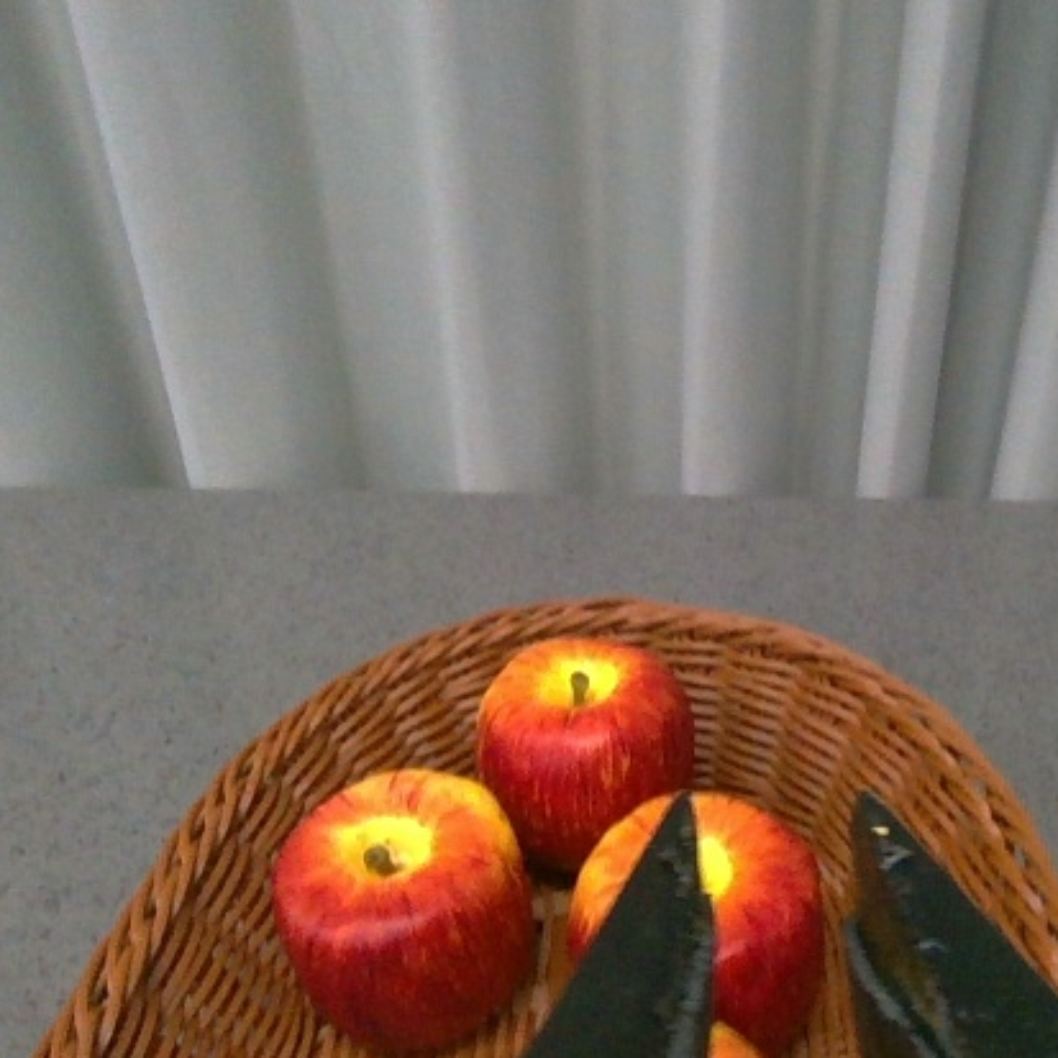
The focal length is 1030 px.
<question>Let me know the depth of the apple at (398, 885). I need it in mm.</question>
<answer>260</answer>
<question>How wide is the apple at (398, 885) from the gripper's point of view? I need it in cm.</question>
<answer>6.3</answer>
